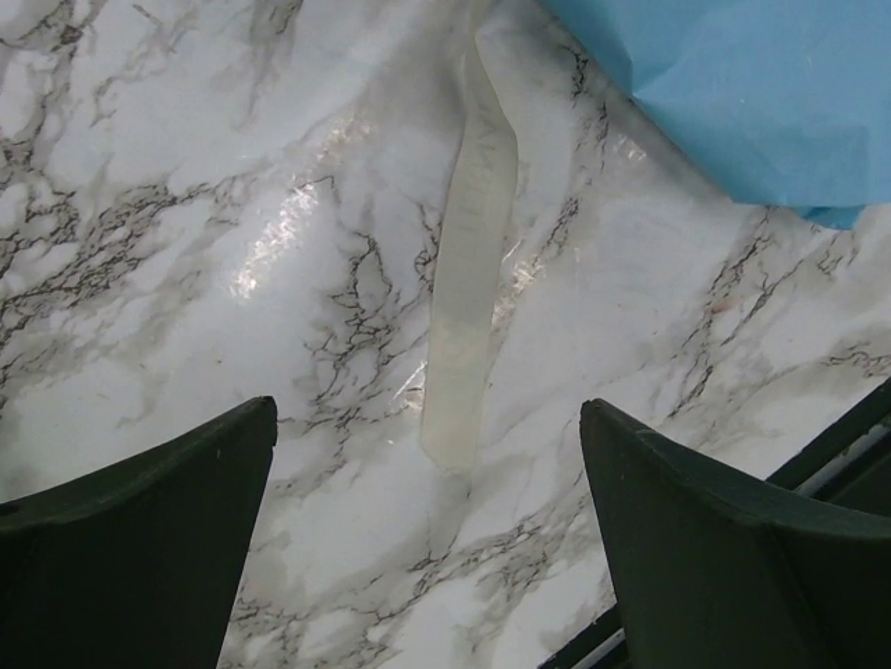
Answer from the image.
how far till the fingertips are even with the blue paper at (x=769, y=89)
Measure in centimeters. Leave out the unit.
8.9
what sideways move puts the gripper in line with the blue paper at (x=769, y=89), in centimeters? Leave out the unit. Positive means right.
+10.8
